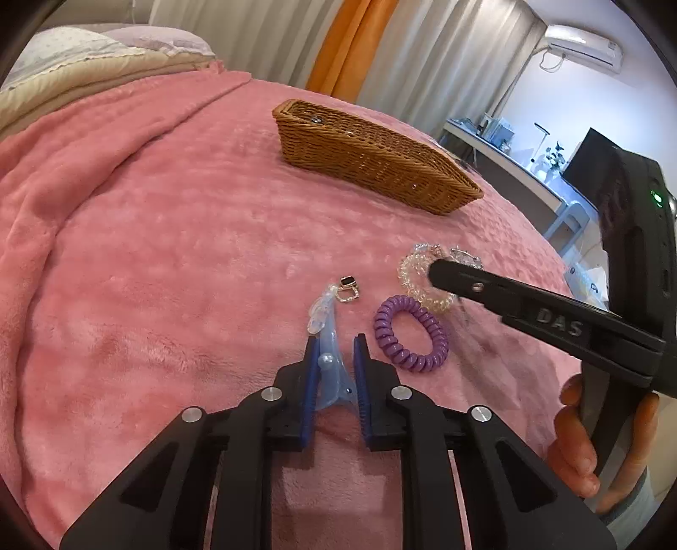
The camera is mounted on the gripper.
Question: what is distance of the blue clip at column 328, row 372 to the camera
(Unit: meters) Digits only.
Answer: 0.111

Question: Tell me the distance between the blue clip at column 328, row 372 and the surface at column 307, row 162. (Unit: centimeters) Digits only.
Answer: 24.6

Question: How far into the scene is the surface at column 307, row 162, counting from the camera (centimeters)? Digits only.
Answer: 27.9

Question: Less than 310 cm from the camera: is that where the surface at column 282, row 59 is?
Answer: yes

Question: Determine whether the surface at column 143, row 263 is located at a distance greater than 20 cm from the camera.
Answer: no

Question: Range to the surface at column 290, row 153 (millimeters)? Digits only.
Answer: 272

